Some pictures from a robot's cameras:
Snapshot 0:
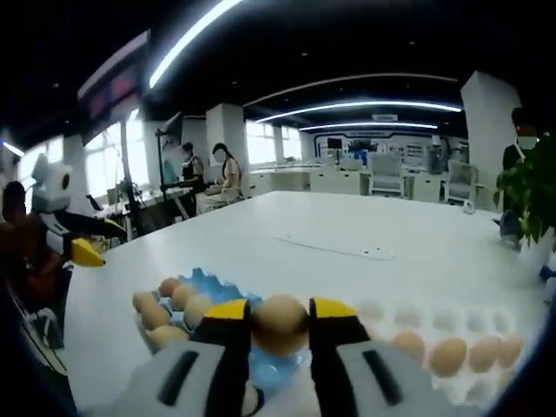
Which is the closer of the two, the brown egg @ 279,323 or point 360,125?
The brown egg @ 279,323.
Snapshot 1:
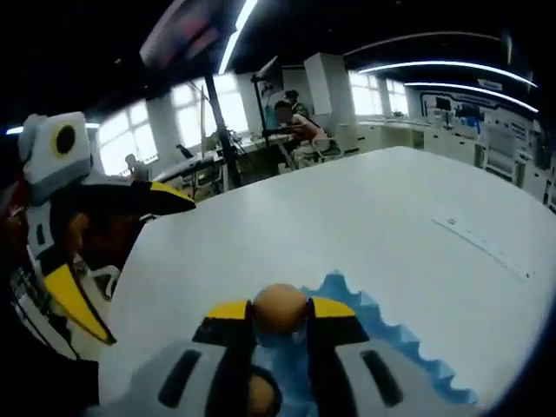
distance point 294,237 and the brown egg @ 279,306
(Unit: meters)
0.18 meters.
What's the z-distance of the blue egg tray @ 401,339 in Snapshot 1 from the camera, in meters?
0.08 meters.
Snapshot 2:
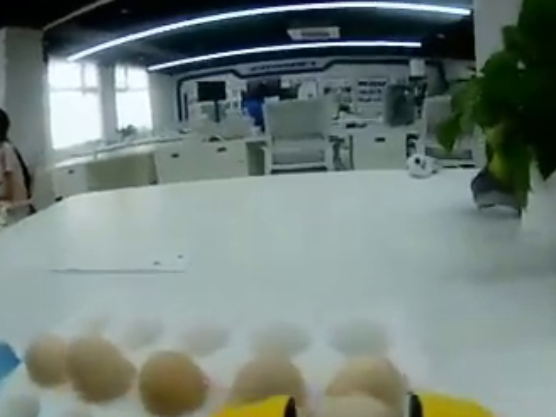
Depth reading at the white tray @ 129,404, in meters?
0.17 meters.
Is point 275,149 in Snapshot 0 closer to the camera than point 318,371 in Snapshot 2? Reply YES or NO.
NO.
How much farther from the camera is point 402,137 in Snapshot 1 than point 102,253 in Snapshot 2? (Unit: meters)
1.95 meters.
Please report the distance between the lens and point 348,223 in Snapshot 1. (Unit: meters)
0.28 meters.
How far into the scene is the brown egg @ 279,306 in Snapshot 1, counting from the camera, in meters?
0.10 meters.
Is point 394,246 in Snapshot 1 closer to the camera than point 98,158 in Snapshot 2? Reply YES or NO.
YES.
